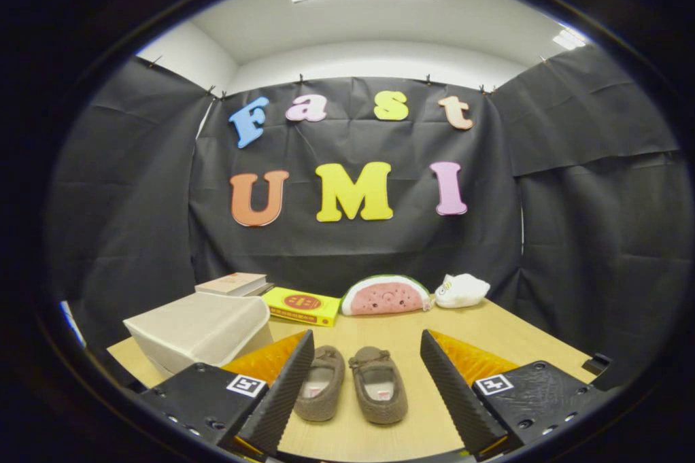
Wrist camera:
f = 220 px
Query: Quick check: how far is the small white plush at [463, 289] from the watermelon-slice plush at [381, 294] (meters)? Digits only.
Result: 0.272
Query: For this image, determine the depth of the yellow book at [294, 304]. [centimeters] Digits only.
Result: 63.0
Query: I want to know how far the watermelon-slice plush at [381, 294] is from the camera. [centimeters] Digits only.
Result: 68.0
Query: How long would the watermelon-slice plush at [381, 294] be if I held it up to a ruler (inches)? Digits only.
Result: 11.1
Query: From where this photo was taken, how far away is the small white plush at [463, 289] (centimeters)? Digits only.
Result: 66.6
